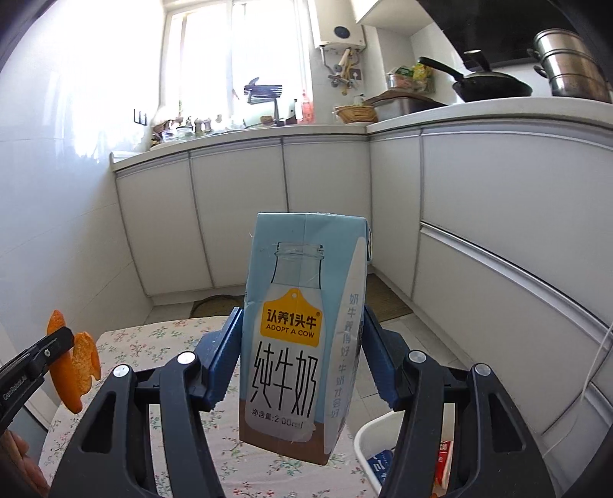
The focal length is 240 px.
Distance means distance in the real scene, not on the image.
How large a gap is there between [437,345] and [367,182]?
773mm

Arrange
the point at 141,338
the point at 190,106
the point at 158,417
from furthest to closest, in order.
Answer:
1. the point at 190,106
2. the point at 141,338
3. the point at 158,417

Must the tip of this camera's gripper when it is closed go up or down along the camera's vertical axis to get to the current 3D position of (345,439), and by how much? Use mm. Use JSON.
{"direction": "down", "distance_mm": 234}

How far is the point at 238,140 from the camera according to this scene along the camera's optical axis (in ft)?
2.874

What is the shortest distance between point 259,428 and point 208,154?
1003 mm

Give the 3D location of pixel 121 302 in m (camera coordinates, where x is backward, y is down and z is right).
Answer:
(-0.796, 0.214, -0.791)

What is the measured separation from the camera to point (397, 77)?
99.3 centimetres

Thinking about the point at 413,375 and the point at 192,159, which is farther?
the point at 192,159

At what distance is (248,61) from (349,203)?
1.309 m

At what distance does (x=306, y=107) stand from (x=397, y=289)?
1268mm

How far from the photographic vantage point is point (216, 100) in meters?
1.309

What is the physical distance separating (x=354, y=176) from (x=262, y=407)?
3.484 feet

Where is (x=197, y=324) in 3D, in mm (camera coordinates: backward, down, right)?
(-531, 176, -261)

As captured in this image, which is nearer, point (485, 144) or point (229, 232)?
point (485, 144)

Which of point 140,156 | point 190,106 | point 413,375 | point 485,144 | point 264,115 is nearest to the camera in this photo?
point 413,375

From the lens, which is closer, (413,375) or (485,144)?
(413,375)

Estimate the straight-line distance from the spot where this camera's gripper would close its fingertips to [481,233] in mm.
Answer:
578

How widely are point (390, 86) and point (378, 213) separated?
822mm

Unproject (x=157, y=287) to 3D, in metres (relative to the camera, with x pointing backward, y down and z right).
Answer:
(-1.035, 0.175, -0.735)

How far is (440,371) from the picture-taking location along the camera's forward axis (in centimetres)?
6.5

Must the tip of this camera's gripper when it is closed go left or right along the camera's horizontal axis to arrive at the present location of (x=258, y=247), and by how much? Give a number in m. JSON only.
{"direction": "left", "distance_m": 0.020}

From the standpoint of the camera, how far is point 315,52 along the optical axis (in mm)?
1186

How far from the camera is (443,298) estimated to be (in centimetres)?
65.7

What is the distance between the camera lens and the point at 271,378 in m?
0.091

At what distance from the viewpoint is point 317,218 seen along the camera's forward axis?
0.098m

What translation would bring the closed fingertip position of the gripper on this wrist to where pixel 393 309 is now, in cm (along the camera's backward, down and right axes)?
(-82.2, 20.7, 39.4)

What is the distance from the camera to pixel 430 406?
5.1 centimetres
